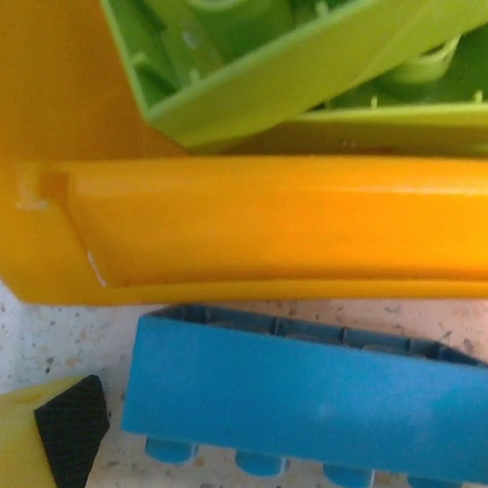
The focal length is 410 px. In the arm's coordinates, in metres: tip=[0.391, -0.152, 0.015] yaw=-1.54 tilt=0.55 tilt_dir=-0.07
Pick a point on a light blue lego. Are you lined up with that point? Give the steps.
Light blue lego: at (314, 401)
Going straight down, the gripper lands at: (287, 399)
Gap right in the picture ≈ 0.003 m
Gap up in the picture ≈ 0.008 m
Picture right, in the arm's axes = (cos(yaw), sin(yaw)) = (cos(-1.54), sin(-1.54)) = (0.031, -1.000)
Picture up, in the arm's axes = (-sin(yaw), cos(yaw)) = (1.000, 0.031)
Move = gap right · picture right + gap up · picture up = 0.003 · (0.031, -1.000) + 0.008 · (1.000, 0.031) = (0.008, -0.003) m
Goal = tip + move = (0.391, -0.152) + (0.008, -0.003) = (0.399, -0.155) m
Length of the move = √(0.008² + (-0.003)²) = 0.009 m
Lined up (within 0.02 m)? 0.009 < 0.02, so yes
